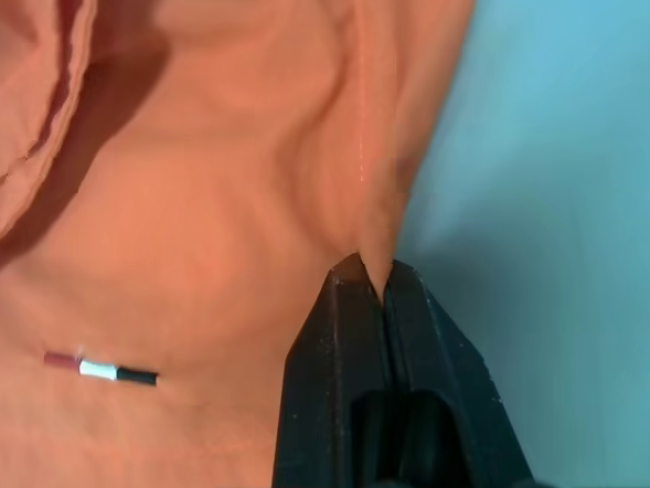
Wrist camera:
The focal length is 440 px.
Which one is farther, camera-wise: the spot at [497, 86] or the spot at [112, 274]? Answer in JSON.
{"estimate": "spot at [112, 274]"}
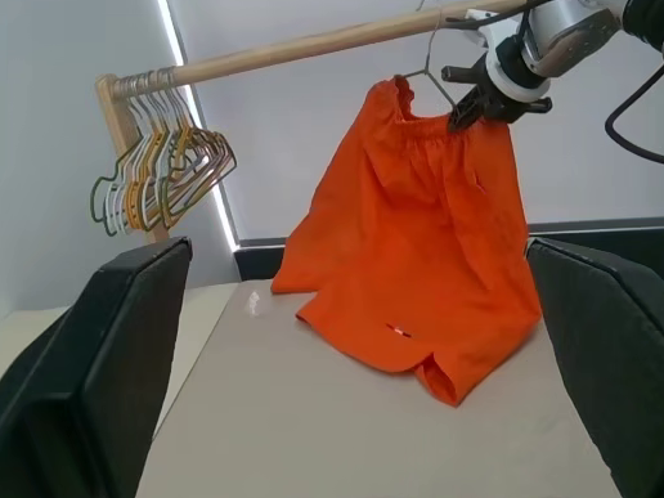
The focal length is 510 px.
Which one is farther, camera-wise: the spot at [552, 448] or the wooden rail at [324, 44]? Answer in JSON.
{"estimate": "wooden rail at [324, 44]"}
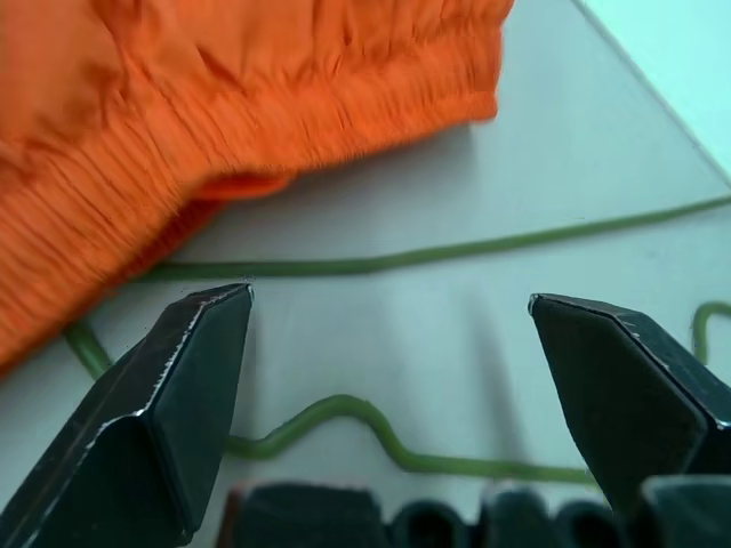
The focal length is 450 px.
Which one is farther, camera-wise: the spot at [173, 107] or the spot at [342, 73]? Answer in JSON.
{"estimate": "spot at [342, 73]"}
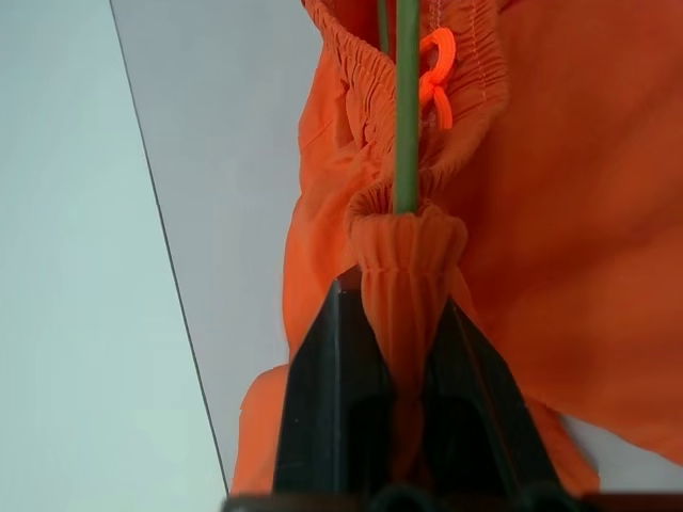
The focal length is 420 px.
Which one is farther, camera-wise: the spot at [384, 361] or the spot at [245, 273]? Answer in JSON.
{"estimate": "spot at [245, 273]"}
